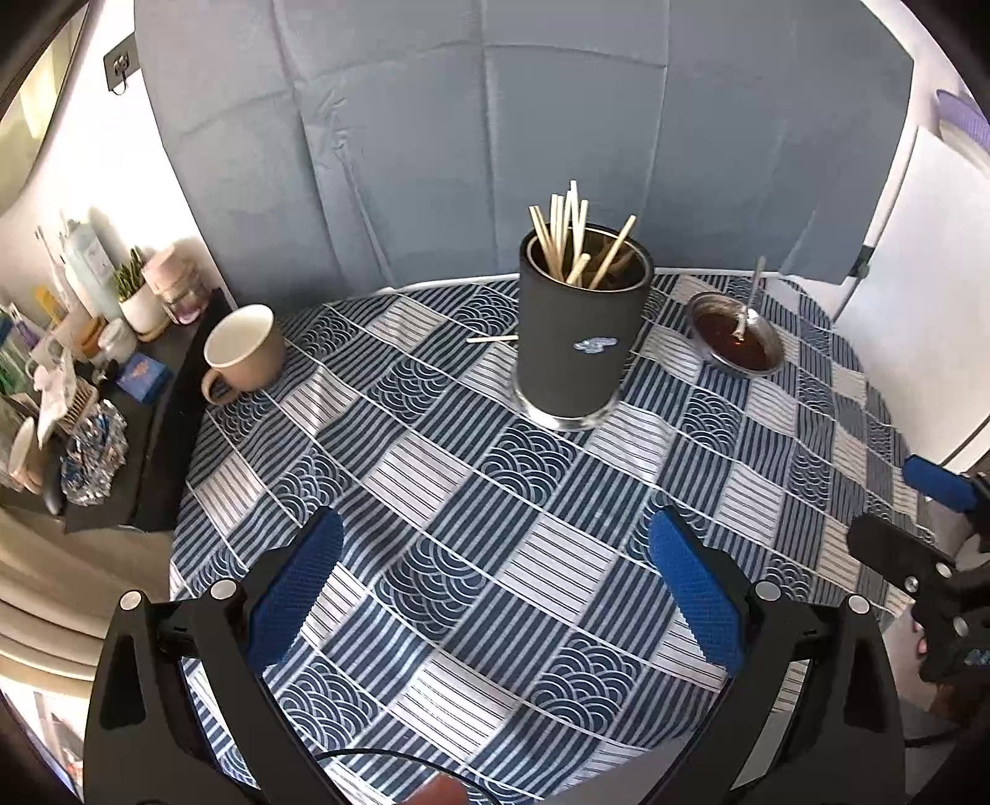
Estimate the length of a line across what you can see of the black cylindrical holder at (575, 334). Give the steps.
Physical size ≈ 9.8 cm
Edges: (518, 328), (635, 337)
Size in the image = √((635 − 518)² + (337 − 328)²) = 117 px
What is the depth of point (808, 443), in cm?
35.1
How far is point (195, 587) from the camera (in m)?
0.258
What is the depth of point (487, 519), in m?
0.317
